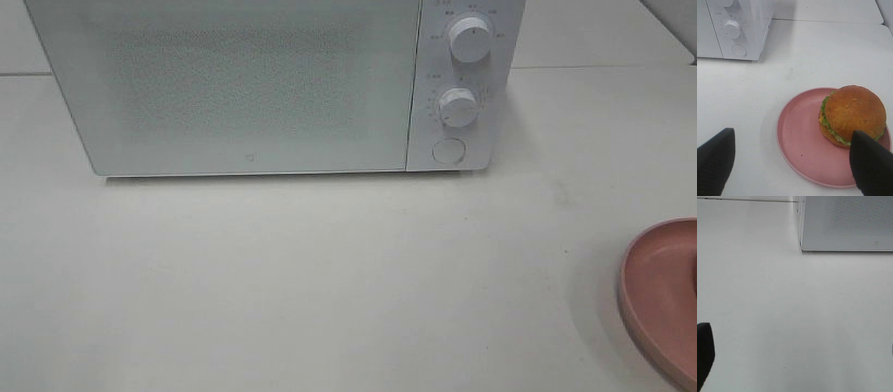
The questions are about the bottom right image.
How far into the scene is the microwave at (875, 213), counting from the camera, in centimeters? 37.4 centimeters
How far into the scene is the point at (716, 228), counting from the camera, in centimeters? 47.8 centimeters
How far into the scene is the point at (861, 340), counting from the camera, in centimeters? 32.5 centimeters
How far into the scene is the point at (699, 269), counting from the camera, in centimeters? 40.6 centimeters
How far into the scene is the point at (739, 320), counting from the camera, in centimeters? 34.3 centimeters
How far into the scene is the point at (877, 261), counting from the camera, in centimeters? 42.0 centimeters
